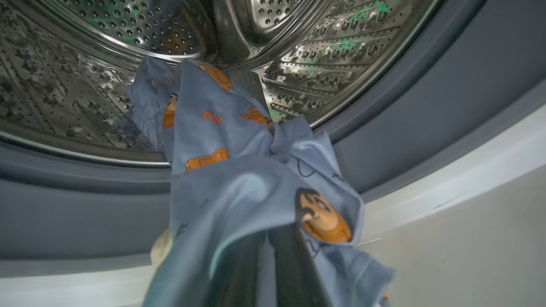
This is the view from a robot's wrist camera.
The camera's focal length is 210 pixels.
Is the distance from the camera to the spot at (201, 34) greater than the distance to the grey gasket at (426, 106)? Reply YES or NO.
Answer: YES
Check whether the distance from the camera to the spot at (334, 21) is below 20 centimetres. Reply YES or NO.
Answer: NO
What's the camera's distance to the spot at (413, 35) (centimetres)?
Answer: 12.8 centimetres
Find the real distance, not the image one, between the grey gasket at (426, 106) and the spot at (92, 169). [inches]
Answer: 9.1 inches
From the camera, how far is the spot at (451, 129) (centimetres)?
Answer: 10.7 centimetres
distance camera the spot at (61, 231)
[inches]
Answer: 4.6 inches
